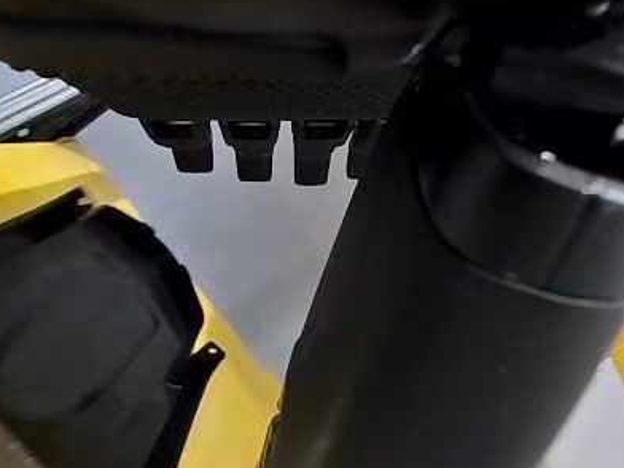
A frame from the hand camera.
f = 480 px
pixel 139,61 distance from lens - 0.06 meters
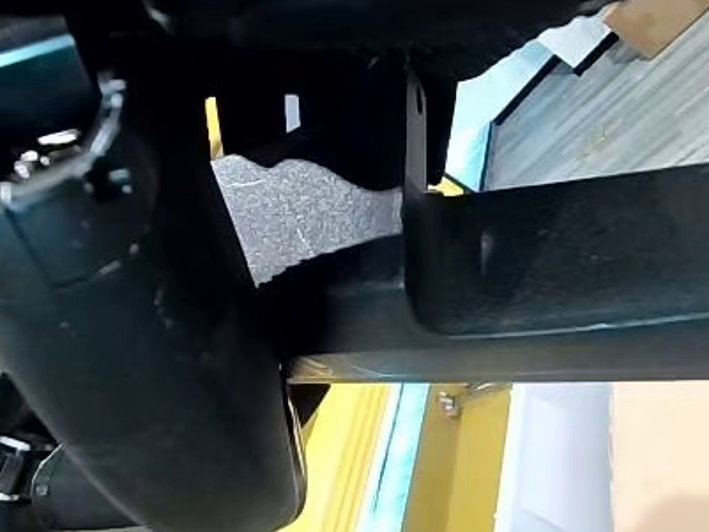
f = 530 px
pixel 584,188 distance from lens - 0.10 meters
